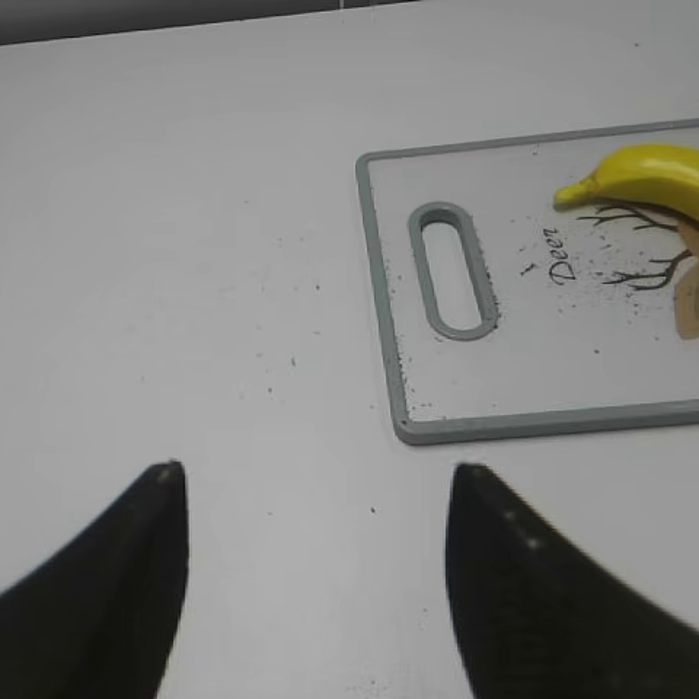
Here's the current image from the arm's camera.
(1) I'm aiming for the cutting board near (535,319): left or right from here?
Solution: Right
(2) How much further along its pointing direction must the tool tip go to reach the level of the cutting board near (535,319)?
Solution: About 27.8 cm
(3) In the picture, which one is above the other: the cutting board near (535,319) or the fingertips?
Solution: The cutting board near (535,319)
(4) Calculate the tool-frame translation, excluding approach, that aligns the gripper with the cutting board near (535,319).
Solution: Right: 12.5 cm, down: 6.4 cm
